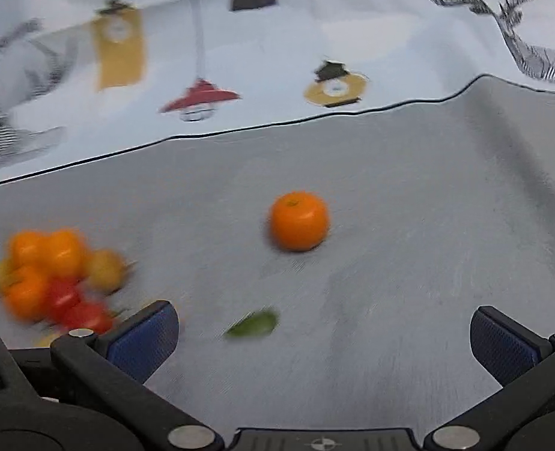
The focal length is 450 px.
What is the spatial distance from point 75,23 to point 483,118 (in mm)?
460

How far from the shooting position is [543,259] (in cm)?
24.3

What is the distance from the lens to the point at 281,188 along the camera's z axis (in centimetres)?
33.1

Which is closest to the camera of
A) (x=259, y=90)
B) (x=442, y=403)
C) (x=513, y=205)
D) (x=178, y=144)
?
(x=442, y=403)

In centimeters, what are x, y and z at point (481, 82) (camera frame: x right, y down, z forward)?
(18.3, -12.9, 36.2)

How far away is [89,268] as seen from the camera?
0.921ft

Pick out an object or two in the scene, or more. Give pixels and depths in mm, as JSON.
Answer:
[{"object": "lone orange", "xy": [300, 219], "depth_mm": 276}, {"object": "green leaf", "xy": [253, 324], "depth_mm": 253}, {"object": "grey bed sheet", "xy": [510, 219], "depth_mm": 270}]

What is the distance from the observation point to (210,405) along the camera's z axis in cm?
21.9

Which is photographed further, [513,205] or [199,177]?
[199,177]

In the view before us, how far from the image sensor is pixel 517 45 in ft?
1.41

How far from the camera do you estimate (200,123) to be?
41.3cm

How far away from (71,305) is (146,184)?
0.13m

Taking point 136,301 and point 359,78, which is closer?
point 136,301

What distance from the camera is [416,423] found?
195 millimetres

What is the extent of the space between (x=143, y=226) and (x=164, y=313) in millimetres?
212

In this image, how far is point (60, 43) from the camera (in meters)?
0.47

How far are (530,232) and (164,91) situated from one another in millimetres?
381

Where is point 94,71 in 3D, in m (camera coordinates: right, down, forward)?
(-0.226, -0.182, 0.492)
